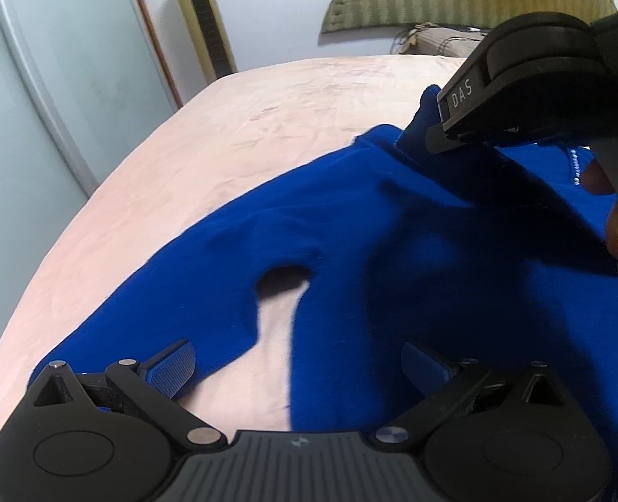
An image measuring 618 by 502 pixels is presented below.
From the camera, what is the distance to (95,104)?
0.796 m

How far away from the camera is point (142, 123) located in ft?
3.548

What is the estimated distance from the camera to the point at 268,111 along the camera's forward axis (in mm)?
472

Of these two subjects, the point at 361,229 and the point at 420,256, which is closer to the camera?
the point at 420,256

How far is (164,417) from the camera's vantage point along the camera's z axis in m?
0.063

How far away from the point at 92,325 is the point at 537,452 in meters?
0.291

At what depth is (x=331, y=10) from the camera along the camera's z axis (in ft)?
3.596

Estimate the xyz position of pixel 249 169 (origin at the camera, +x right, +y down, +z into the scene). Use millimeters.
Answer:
(-68, -93, 355)

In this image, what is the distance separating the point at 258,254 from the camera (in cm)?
21.1

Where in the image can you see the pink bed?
[259,121]

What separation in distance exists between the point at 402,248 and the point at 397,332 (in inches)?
2.64

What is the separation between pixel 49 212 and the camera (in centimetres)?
65.4

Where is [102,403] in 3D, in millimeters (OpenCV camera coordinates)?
(-65, 47, 77)

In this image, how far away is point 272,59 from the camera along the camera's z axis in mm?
1286

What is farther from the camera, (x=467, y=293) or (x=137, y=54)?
(x=137, y=54)

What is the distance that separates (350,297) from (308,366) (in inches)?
2.16

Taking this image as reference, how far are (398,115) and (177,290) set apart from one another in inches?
13.80

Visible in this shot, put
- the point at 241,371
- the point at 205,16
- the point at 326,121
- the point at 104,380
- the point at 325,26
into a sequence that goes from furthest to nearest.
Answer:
1. the point at 325,26
2. the point at 205,16
3. the point at 326,121
4. the point at 241,371
5. the point at 104,380
